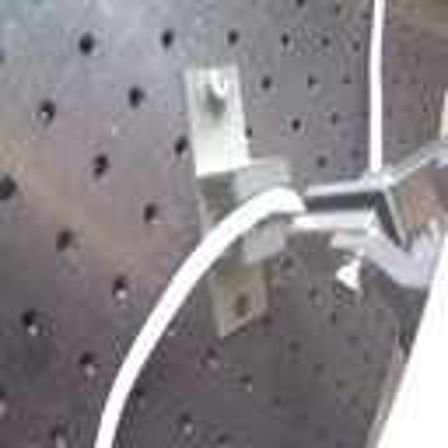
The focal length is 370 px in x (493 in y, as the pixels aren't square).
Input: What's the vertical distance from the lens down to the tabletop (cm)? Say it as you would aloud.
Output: thirteen centimetres
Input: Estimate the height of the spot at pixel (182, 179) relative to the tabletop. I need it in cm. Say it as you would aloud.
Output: zero centimetres
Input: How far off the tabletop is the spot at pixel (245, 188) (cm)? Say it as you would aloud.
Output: three centimetres
